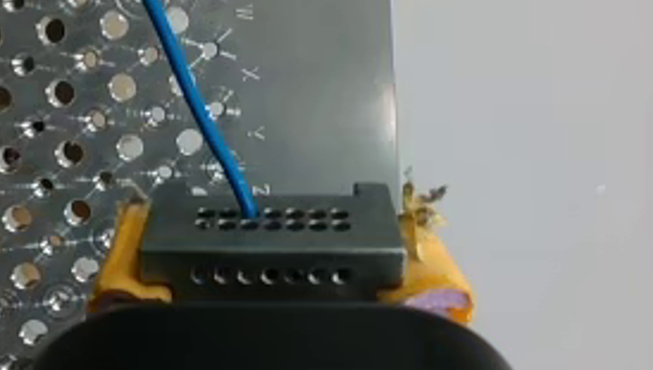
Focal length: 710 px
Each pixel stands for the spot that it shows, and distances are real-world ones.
The estimated distance from the spot at x=60, y=328 to the spot at x=249, y=139 is 9.3 centimeters.
The vector from the spot at x=420, y=173 to the spot at x=470, y=256 has a length of 3.9 centimeters.
From the viewpoint of this photo, the spot at x=587, y=134 is 27.5 centimeters away.
